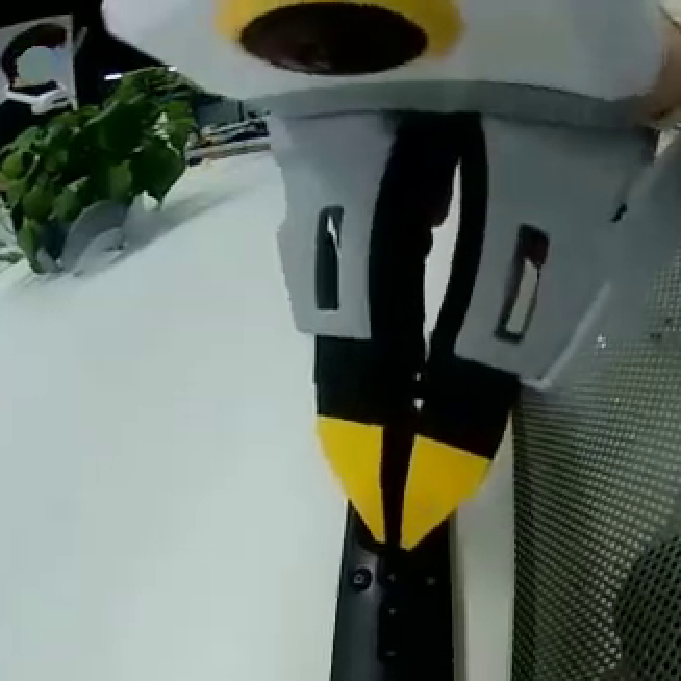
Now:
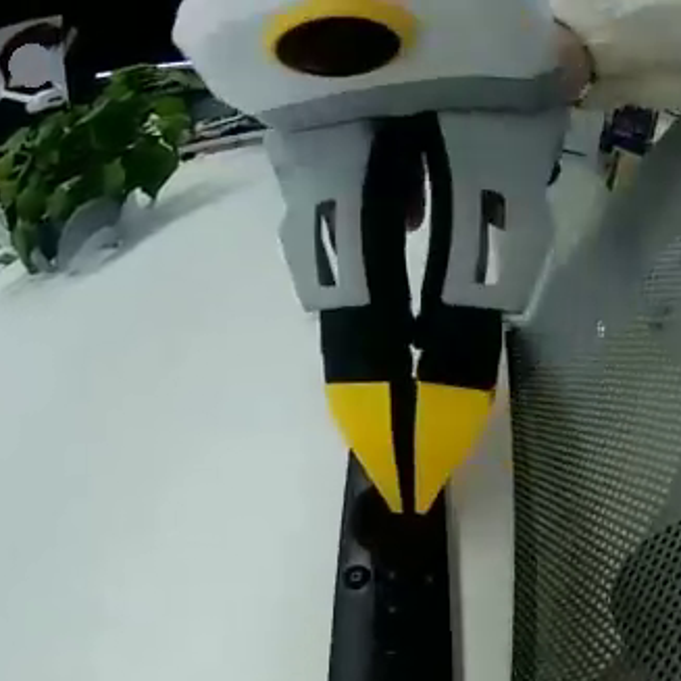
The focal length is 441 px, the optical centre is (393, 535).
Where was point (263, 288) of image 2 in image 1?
[268, 294]
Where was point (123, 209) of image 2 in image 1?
[130, 211]
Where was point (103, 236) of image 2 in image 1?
[108, 238]
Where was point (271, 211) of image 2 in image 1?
[274, 216]
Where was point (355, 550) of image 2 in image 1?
[358, 553]
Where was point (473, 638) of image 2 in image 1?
[474, 642]
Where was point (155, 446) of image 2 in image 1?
[159, 449]
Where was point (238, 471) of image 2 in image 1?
[243, 475]
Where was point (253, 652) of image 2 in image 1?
[255, 654]
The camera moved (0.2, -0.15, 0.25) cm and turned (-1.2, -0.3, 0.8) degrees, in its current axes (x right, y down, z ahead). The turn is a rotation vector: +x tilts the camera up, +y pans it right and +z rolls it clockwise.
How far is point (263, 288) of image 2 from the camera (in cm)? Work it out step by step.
Same point in image 1: (268, 294)
Lens distortion: too large to triangulate
Estimated depth ≈ 28.6 cm
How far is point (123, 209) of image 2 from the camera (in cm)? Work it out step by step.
Same point in image 1: (130, 211)
Lens distortion: too large to triangulate
Estimated depth ≈ 38.7 cm
